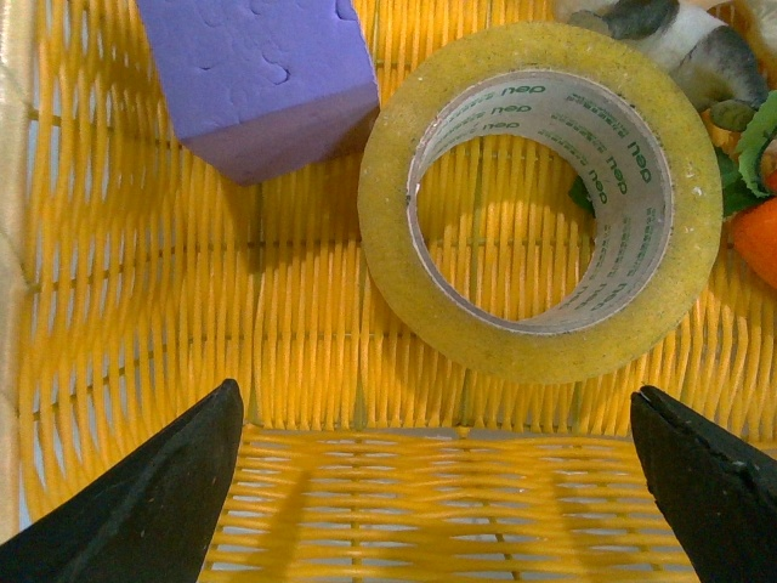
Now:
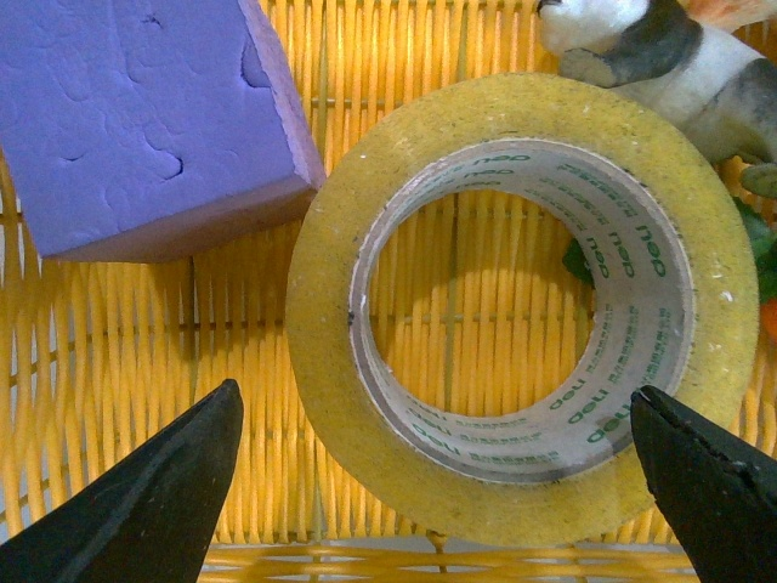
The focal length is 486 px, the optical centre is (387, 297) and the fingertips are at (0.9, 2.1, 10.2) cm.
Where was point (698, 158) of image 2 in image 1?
[674, 87]
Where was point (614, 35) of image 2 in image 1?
[610, 5]
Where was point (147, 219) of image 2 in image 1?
[261, 112]
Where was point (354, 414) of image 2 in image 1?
[409, 273]
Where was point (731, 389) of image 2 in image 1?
[702, 263]
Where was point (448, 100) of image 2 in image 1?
[484, 39]
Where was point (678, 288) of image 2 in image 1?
[660, 186]
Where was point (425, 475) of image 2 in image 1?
[464, 323]
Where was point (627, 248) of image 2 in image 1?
[620, 168]
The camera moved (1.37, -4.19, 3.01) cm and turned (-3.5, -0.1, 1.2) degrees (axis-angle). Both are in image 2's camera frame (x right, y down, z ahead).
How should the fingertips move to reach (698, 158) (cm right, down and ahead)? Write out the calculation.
In image 1: (674, 87)
Lens distortion: small
Without the rotation = (674, 87) rotated by (3.5, 0.1, -1.2) degrees = (679, 44)
Parallax in y = 44 - 158 = -114 px
Pixels from centre = 44 - 297 = -253 px
Depth = (focal length · move down - pixels from centre · move ahead) / parallax = (486 · (-4.19) - (-253) · 3.01) / (-114) = (-2036.34 - (-761.53)) / (-114) = -1274.81 / (-114) = 11.2 cm
Right of the camera ≈ 7.3 cm
Down from the camera ≈ -3.3 cm
From the fingertips = (right, down, depth) - fingertips = (7.3, -3.3, 11.2) - (0.9, 2.1, 10.2) = (6.4, -5.4, 1.0) cm
Is that point where the fingertips would close? no
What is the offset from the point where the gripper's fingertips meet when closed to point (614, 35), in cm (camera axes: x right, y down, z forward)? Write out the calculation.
In image 1: (610, 5)
Lens distortion: small
Without the rotation = (610, 5) rotated by (3.5, 0.1, -1.2) degrees = (613, -42)
Parallax in y = -42 - 35 = -77 px
Pixels from centre = -42 - 297 = -339 px
Depth = (focal length · move down - pixels from centre · move ahead) / parallax = (486 · (-4.19) - (-339) · 3.01) / (-77) = (-2036.34 - (-1020.39)) / (-77) = -1015.95 / (-77) = 13.2 cm
Right of the camera ≈ 6.3 cm
Down from the camera ≈ -7.2 cm
From the fingertips = (right, down, depth) - fingertips = (6.3, -7.2, 13.2) - (0.9, 2.1, 10.2) = (5.4, -9.3, 3.0) cm
Is that point where the fingertips would close? no
